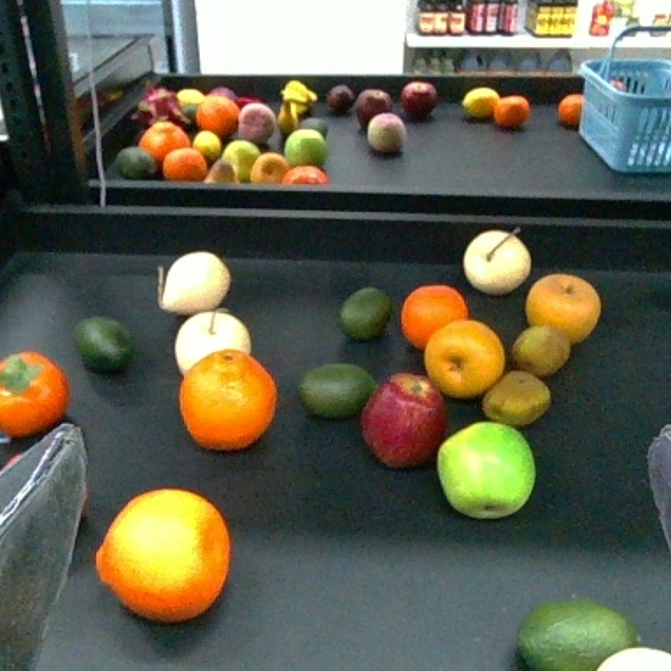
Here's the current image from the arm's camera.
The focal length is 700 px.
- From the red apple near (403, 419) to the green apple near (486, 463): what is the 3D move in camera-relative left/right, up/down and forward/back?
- Right: 0.062 meters, down: 0.028 meters, back: 0.056 meters.
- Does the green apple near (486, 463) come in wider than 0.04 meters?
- Yes.
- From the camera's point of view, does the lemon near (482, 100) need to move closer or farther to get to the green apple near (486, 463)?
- Closer.
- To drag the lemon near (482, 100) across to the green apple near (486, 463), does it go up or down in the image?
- Down.
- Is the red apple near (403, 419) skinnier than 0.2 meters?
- Yes.
